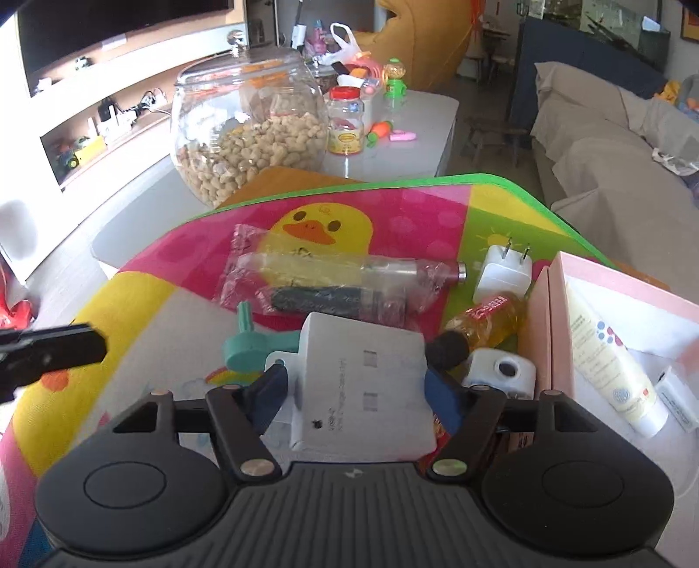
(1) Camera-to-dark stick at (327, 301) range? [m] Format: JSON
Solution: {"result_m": 0.209}
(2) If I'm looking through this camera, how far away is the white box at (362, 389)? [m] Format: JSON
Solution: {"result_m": 0.131}
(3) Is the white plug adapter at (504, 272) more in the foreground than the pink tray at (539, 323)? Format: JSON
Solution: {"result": false}
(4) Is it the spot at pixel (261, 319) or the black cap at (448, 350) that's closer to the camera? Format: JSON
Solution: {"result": "black cap at (448, 350)"}
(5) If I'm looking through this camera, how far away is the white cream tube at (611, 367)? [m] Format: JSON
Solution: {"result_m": 0.156}
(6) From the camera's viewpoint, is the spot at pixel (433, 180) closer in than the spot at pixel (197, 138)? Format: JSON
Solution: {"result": true}
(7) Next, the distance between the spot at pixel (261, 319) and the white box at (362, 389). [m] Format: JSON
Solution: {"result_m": 0.111}
